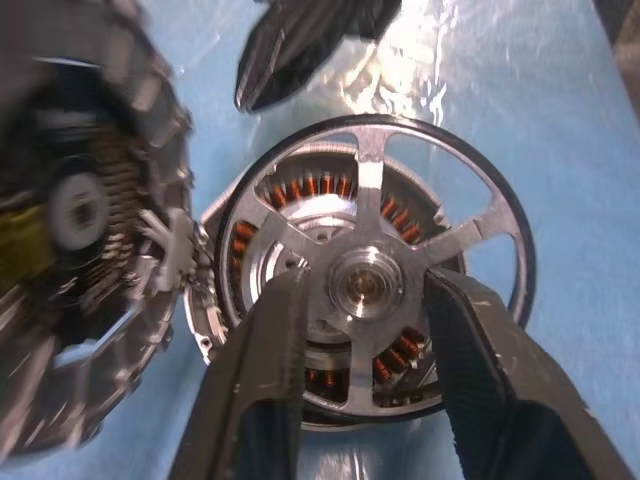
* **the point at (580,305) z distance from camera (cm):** 17.8
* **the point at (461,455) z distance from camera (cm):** 7.9
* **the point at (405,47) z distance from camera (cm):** 29.4
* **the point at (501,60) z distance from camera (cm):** 29.0
